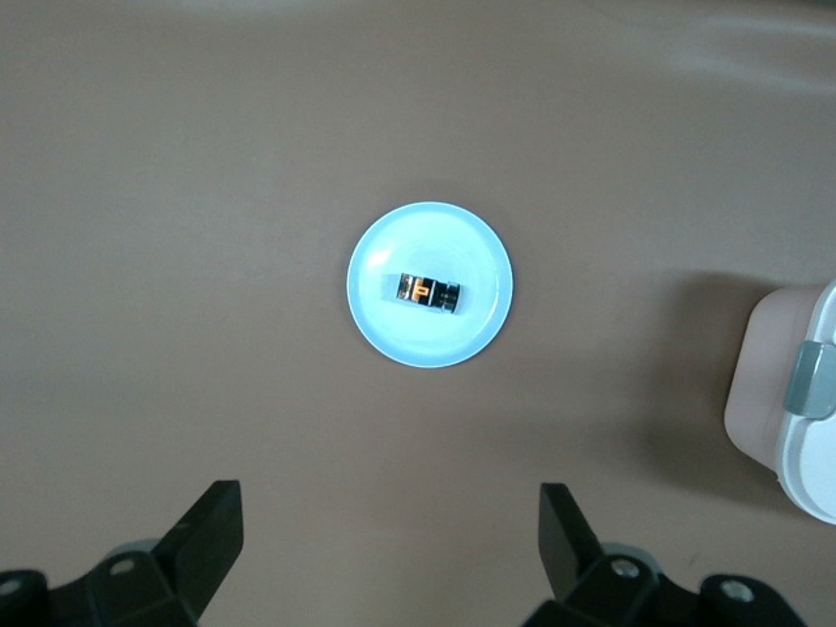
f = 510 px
Query: Please check if the round pale blue plate's width goes beyond 0.4 m.
Result: no
Query: Could you estimate how far the round pale blue plate is from the camera? (in metres) Number only.
Result: 0.579
